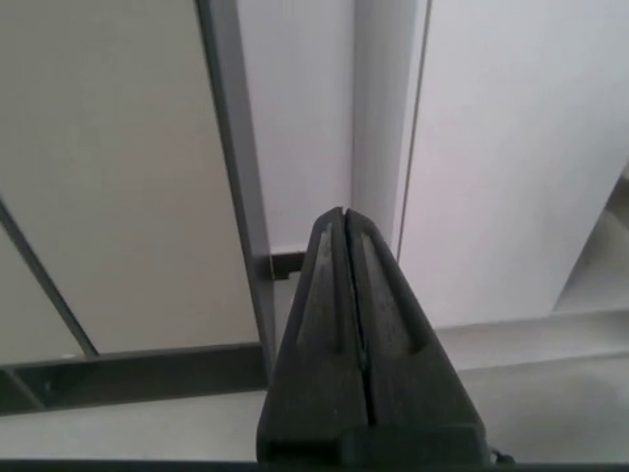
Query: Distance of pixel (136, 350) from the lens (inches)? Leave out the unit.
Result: 23
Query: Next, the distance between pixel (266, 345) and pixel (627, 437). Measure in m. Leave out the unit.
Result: 0.56
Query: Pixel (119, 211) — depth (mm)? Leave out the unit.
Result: 436
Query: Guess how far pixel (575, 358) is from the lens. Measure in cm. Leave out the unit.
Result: 74
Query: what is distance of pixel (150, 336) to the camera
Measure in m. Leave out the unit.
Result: 0.57
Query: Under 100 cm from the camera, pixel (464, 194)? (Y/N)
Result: Y.
